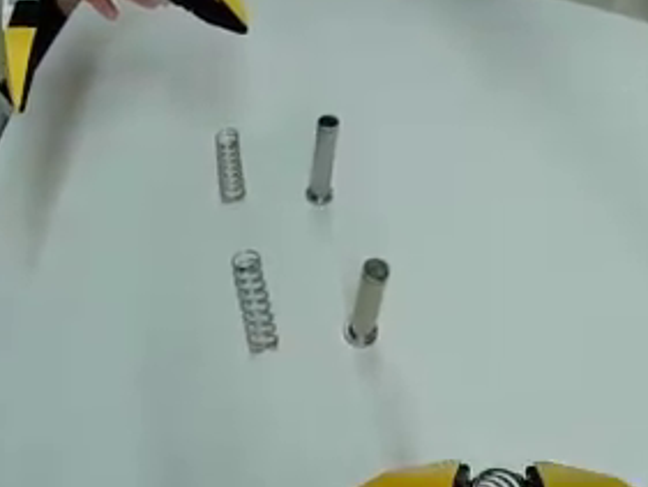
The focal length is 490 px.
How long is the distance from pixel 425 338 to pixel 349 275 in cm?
5.5

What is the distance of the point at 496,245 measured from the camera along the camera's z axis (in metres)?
0.297

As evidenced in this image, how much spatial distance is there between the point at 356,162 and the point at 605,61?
0.415 meters

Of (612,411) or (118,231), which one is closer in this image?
(612,411)

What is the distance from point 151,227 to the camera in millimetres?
281

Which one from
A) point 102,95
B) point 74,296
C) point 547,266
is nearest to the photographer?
point 74,296

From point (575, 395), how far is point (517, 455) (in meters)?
0.053

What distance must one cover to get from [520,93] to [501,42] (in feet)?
0.340

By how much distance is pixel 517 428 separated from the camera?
220 millimetres

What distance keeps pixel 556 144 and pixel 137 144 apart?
0.337 metres

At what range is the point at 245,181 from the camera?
31.1cm

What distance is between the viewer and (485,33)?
19.58 inches

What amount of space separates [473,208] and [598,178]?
137mm

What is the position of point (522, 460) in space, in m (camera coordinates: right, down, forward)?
(0.092, 0.107, 0.208)

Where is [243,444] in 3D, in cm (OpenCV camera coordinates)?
(-4.1, 8.8, 20.8)

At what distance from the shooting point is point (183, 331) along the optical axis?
24.2 centimetres

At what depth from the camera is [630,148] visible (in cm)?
39.9

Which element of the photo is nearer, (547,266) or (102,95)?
(547,266)

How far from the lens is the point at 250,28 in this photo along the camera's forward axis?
437mm

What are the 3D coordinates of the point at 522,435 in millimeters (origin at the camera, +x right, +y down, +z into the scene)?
(95, 97, 217)

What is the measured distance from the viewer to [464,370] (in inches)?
9.45

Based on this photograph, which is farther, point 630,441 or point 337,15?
point 337,15

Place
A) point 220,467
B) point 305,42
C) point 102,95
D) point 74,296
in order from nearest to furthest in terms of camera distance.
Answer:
point 220,467 < point 74,296 < point 102,95 < point 305,42
